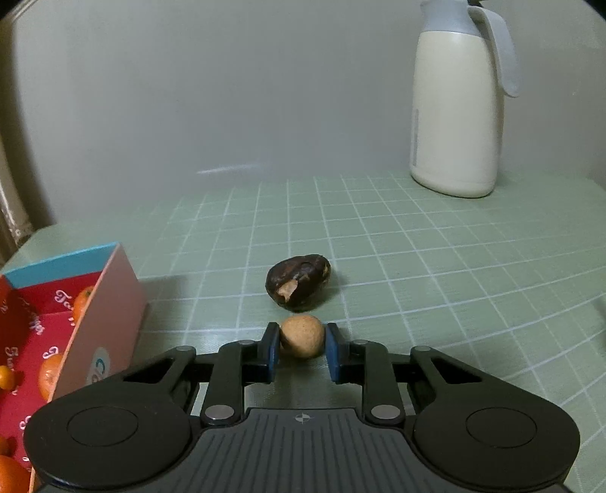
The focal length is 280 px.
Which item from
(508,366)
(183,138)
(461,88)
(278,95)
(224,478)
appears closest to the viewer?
(224,478)

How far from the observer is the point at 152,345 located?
0.173 m

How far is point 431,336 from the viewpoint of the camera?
163 millimetres

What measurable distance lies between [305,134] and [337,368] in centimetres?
37.6

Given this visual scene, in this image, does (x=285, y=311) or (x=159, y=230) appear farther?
(x=159, y=230)

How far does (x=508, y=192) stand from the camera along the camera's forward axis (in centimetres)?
32.8

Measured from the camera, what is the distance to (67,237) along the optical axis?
0.338m

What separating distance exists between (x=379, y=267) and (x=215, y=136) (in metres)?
0.325

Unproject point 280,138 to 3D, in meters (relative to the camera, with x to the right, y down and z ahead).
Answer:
(-0.033, -0.186, 0.398)

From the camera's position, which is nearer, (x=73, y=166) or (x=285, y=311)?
(x=285, y=311)

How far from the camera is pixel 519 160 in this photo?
0.399 meters

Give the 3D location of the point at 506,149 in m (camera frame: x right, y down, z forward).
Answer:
(0.375, -0.206, 0.391)

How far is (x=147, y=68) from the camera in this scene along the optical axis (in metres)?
0.316

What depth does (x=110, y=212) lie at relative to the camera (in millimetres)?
391

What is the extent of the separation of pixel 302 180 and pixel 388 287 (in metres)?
0.230

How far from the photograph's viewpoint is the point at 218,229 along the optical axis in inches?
11.71

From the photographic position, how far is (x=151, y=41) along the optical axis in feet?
0.948

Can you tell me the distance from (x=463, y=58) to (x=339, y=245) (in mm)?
258

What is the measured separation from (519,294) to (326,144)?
0.335 meters

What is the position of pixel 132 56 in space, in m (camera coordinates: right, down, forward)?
(-0.269, -0.326, 0.298)

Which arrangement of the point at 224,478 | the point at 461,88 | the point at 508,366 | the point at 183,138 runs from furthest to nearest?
the point at 183,138
the point at 461,88
the point at 508,366
the point at 224,478

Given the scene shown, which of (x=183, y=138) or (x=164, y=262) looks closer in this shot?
(x=164, y=262)

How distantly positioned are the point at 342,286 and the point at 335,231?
8.0 centimetres
